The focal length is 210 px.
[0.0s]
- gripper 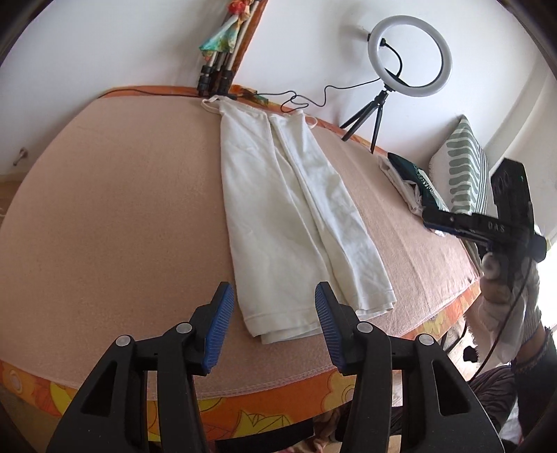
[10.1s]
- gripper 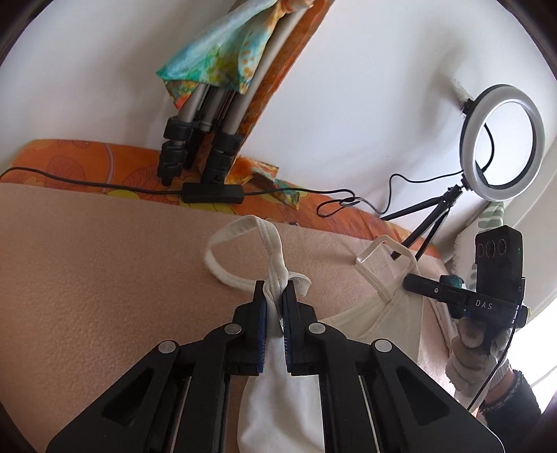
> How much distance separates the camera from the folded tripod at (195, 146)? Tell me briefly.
Somewhere near 21.6 centimeters.
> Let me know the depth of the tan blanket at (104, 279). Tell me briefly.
About 12.0 centimeters.
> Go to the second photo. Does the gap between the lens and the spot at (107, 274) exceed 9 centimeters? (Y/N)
Y
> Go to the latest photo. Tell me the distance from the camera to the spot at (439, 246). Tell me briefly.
Estimated at 72.3 centimeters.
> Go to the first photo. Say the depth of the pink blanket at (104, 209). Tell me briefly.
16.5 centimeters from the camera.
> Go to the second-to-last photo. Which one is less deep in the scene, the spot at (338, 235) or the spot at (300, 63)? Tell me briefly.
Looks like the spot at (338, 235).
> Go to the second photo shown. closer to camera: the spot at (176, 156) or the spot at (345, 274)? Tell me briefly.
the spot at (176, 156)
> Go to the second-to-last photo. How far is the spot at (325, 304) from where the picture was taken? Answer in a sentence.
I'd say 8.6 centimeters.
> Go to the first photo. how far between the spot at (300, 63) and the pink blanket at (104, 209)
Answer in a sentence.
I'd say 55.5 centimeters.
